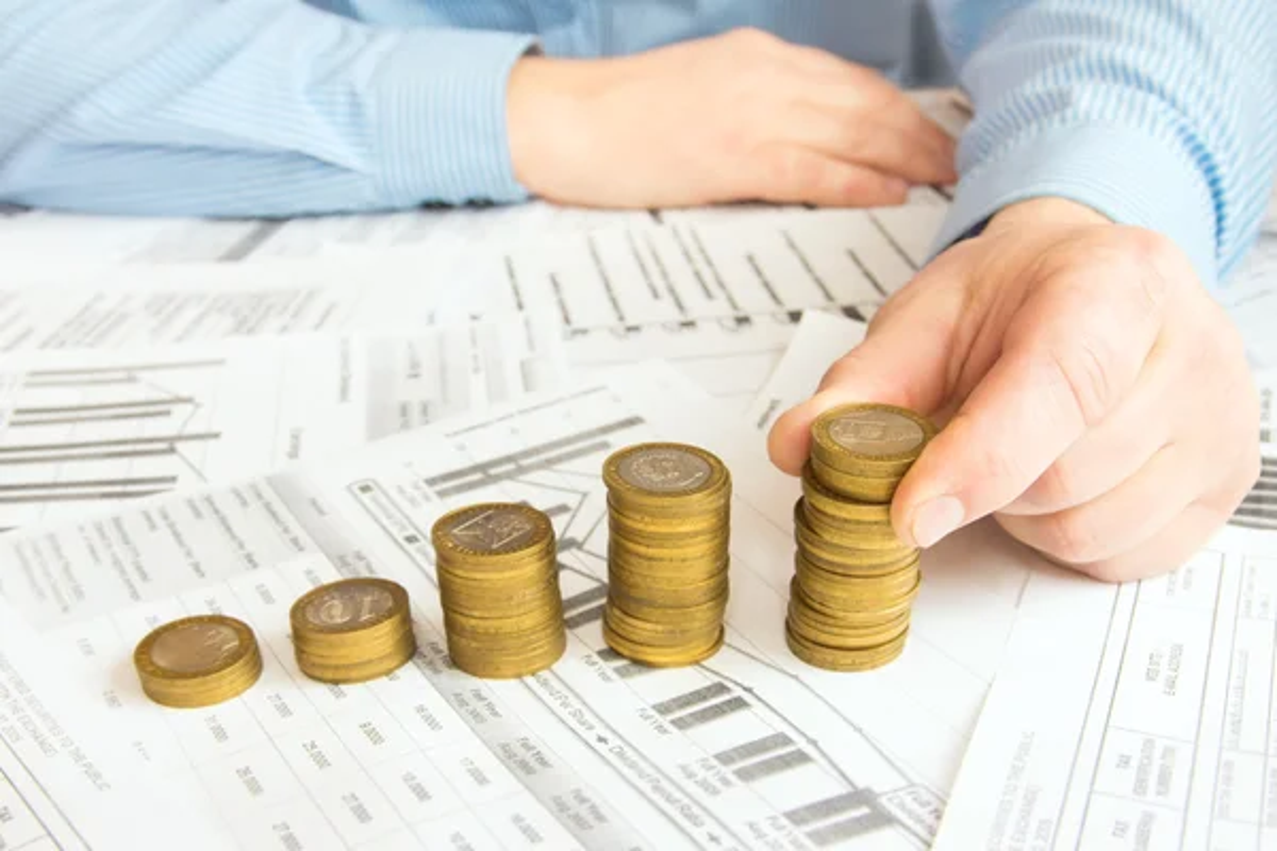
The longest measurement of the gold coin located at (850, 611) is around 2.2 cm.
